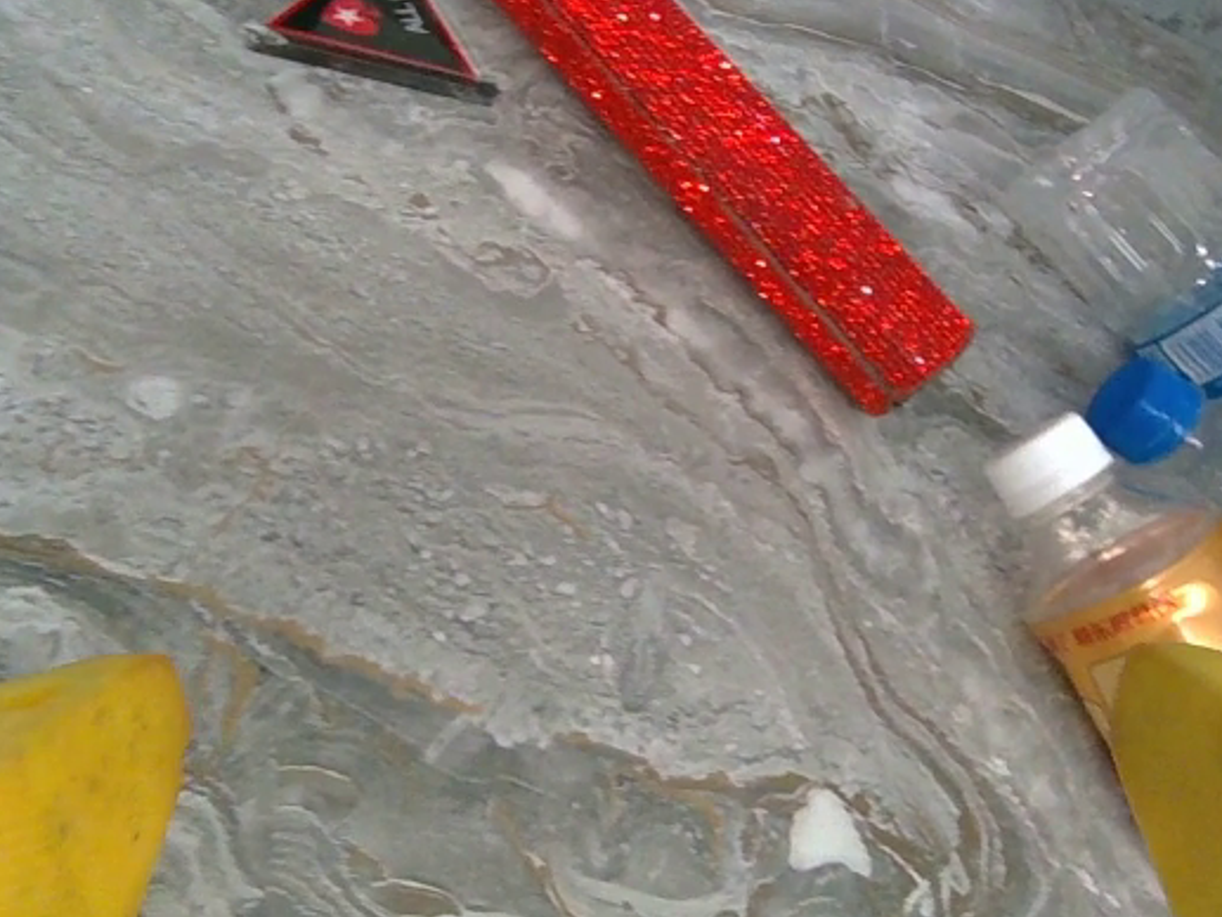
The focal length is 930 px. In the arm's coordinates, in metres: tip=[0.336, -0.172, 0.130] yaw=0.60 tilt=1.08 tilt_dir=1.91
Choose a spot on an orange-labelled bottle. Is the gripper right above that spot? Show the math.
Orange-labelled bottle: pixel (1152, 601)
Spot straight below the gripper: (397, 816)
Gap right in the picture ≈ 0.163 m
Gap up in the picture ≈ 0.050 m
Picture right, in the arm's axes = (cos(yaw), sin(yaw)) = (cos(0.60), sin(0.60)) = (0.825, 0.565)
Picture up, in the arm's axes = (-sin(yaw), cos(yaw)) = (-0.565, 0.825)
Move = gap right × picture right + gap up × picture up = 0.163 × (0.825, 0.565) + 0.050 × (-0.565, 0.825) = (0.106, 0.133) m
New position = tip + move = (0.336, -0.172) + (0.106, 0.133) = (0.442, -0.039) m
Distance to move = √(0.106² + 0.133²) = 0.170 m
Lined up (within 0.02 m)? 0.170 ≥ 0.02, so no
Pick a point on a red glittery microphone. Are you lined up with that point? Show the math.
Red glittery microphone: pixel (691, 116)
Spot straight below the gripper: (397, 816)
Gap right in the picture ≈ 0.047 m
Gap up in the picture ≈ 0.174 m
Picture right, in the arm's axes = (cos(yaw), sin(yaw)) = (cos(0.60), sin(0.60)) = (0.825, 0.565)
Picture up, in the arm's axes = (-sin(yaw), cos(yaw)) = (-0.565, 0.825)
Move = gap right × picture right + gap up × picture up = 0.047 × (0.825, 0.565) + 0.174 × (-0.565, 0.825) = (-0.060, 0.170) m
New position = tip + move = (0.336, -0.172) + (-0.060, 0.170) = (0.276, -0.002) m
Distance to move = √((-0.060)² + 0.170²) = 0.180 m
Lined up (within 0.02 m)? 0.180 ≥ 0.02, so no
